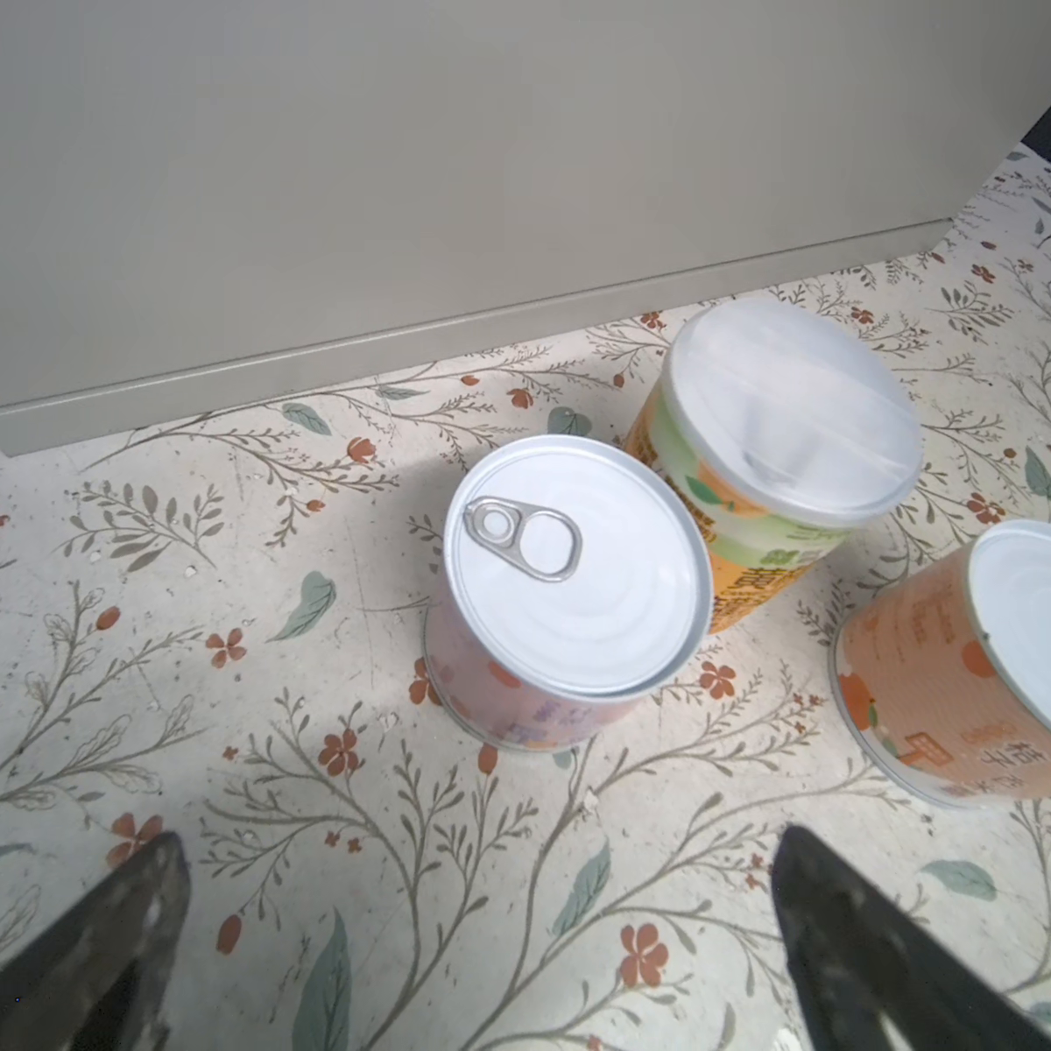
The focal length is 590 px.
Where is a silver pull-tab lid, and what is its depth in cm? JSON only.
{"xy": [497, 519], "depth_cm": 16.3}
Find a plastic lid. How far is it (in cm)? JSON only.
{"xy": [788, 403], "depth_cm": 16.1}
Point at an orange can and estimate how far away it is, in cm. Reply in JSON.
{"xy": [1022, 680], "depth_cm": 16.3}
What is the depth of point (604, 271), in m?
0.274
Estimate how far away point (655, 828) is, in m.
0.188
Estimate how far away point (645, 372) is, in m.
0.292
